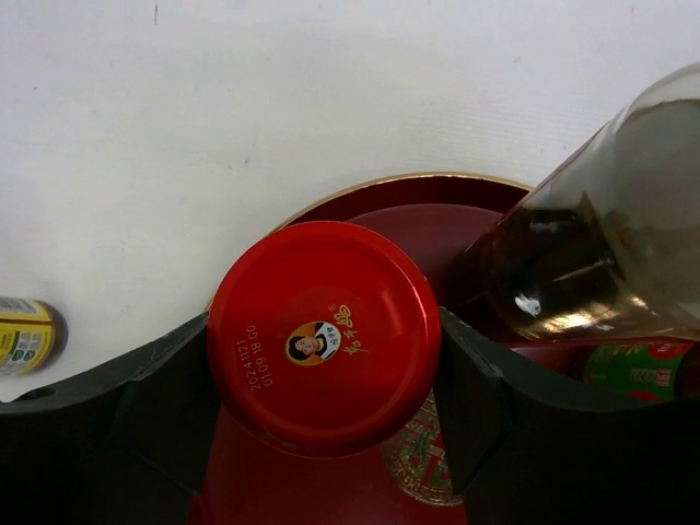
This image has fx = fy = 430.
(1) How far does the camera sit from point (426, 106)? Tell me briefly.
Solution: It's roughly 0.284 m from the lens.
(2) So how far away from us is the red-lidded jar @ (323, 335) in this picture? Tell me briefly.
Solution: Maybe 0.115 m.
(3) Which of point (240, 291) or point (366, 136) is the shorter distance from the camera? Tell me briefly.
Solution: Point (240, 291) sits closer.
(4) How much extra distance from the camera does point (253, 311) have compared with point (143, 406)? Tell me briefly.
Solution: That's about 0.033 m.
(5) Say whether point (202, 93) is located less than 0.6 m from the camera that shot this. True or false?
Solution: true
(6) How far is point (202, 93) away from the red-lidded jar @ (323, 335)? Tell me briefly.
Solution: The distance is about 0.238 m.
